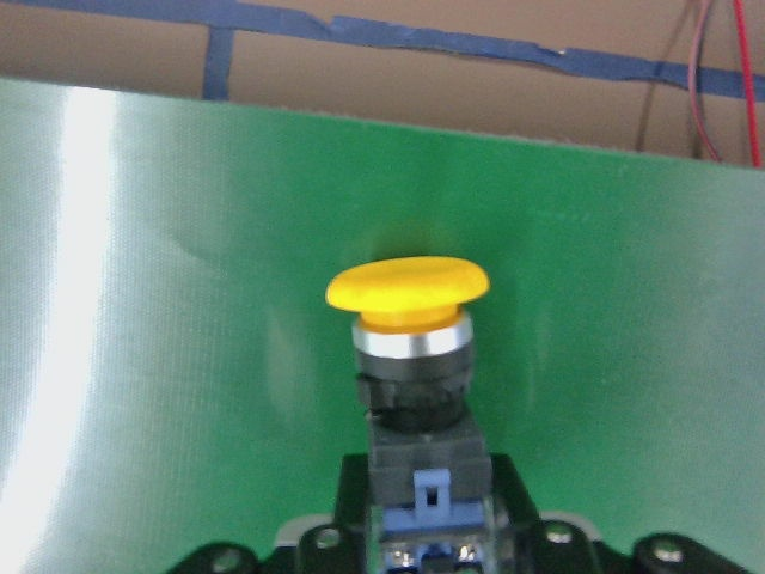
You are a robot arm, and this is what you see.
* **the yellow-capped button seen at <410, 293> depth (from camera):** 135 millimetres
